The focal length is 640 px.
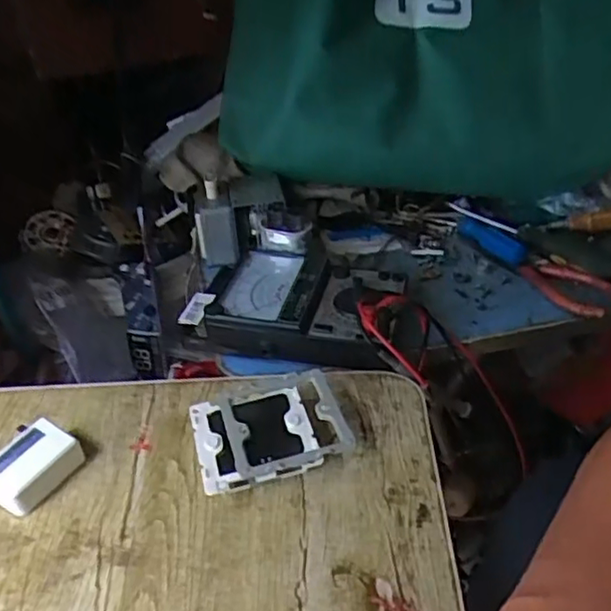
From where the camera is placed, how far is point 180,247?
938mm

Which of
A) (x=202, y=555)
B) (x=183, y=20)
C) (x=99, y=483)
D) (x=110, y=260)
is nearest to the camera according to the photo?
(x=202, y=555)

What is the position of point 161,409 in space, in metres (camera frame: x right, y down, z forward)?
(-0.118, 0.086, 0.528)

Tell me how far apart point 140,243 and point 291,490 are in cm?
49.8

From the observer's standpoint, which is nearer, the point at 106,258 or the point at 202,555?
the point at 202,555

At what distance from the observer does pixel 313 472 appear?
45.9cm

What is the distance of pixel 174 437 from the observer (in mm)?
504

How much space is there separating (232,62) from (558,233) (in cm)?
39.4

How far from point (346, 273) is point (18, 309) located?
40.3 centimetres

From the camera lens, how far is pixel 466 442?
846 millimetres

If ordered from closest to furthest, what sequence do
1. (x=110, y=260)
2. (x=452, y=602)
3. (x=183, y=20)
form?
(x=452, y=602) → (x=183, y=20) → (x=110, y=260)

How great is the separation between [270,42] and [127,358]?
0.478 metres

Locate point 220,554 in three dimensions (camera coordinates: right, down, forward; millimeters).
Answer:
(-56, 163, 421)

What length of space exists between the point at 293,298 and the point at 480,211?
0.299 m

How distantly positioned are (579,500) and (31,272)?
0.788 metres

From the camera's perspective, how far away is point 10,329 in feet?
2.462

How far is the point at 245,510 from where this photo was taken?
0.447 metres

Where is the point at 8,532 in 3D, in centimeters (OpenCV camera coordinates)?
(-20.7, 15.8, 44.7)

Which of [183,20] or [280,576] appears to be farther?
[183,20]

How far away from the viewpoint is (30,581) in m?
0.415

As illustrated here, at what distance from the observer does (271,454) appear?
44.9 cm

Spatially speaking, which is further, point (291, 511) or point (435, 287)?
point (435, 287)

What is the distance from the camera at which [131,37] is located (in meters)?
0.768
